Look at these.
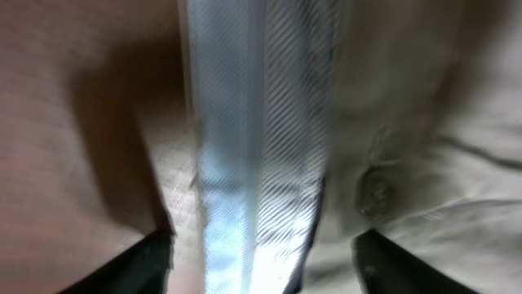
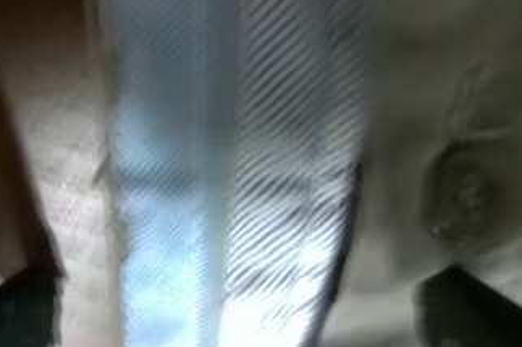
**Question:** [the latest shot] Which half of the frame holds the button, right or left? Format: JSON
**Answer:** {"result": "right"}

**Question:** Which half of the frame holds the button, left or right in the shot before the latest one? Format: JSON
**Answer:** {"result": "right"}

